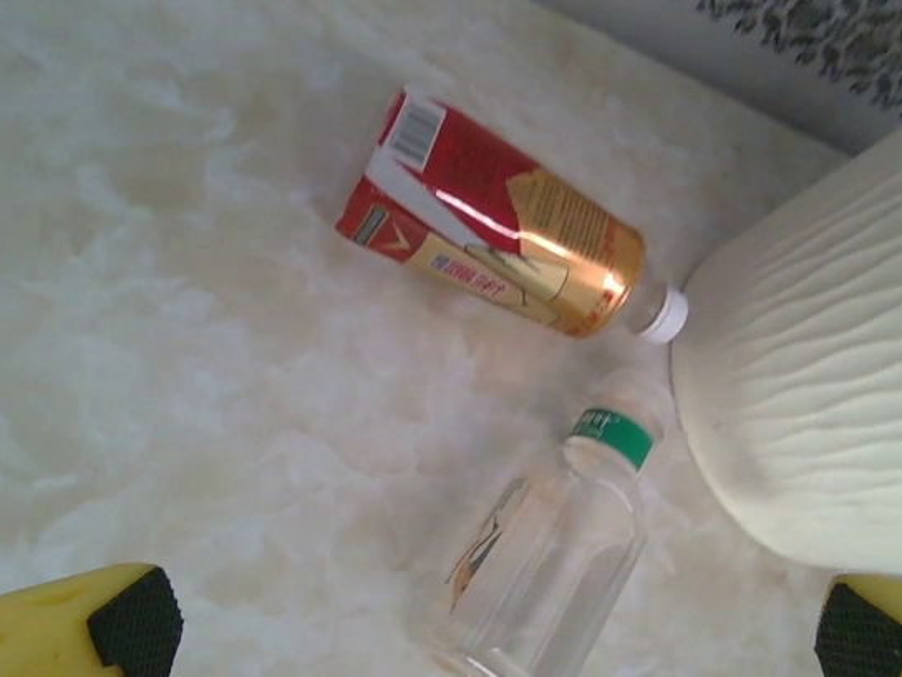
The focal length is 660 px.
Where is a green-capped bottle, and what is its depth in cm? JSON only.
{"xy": [544, 591], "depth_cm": 27.0}
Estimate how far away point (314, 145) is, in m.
0.32
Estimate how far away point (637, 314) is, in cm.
34.2
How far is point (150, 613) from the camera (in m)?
0.09
